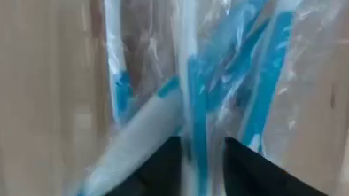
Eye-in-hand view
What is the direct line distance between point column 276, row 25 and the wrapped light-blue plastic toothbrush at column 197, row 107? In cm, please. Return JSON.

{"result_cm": 4.5}

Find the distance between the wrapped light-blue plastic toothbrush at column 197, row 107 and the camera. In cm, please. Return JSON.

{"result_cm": 11.0}

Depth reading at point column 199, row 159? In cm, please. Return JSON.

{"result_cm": 11.3}

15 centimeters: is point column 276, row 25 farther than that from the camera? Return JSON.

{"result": false}

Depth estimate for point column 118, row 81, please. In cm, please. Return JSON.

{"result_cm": 11.7}

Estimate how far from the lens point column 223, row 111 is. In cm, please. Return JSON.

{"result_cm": 11.3}

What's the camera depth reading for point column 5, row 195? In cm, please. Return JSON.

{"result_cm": 12.9}

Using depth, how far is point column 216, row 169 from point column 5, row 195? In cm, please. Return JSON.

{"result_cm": 9.5}

